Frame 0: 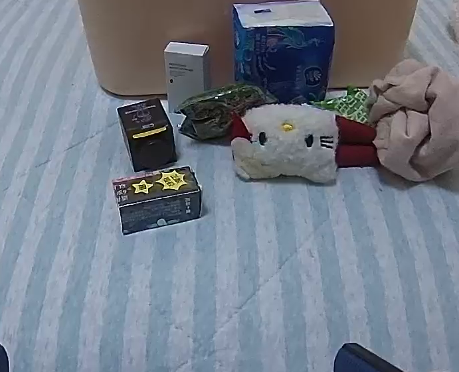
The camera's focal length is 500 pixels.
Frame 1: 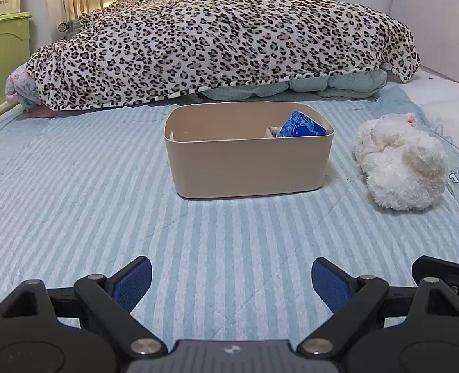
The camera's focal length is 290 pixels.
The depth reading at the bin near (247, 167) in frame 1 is 47.1 centimeters.
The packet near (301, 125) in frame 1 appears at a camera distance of 50.8 centimeters.
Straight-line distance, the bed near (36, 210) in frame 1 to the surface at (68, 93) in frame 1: 57.0 centimeters.
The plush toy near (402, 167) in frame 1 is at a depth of 44.5 centimeters.
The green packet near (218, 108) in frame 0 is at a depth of 34.6 centimeters.
